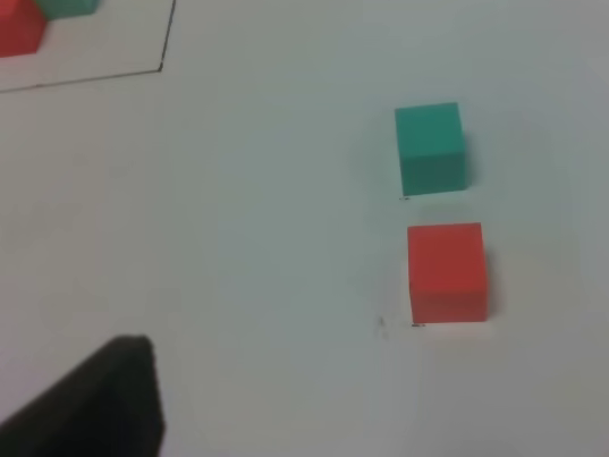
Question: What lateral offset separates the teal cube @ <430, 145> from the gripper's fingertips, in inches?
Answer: 1.4 in to the right or so.

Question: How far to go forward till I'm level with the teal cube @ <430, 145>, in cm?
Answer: 27.5 cm in the pointing direction.

